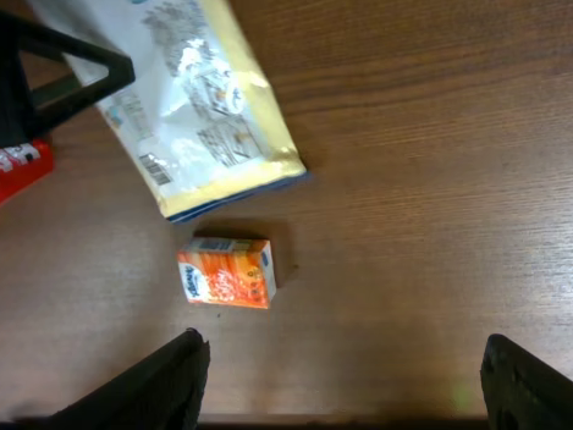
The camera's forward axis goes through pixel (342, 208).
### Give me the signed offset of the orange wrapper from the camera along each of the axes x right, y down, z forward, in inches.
-3.6, 2.1, 12.4

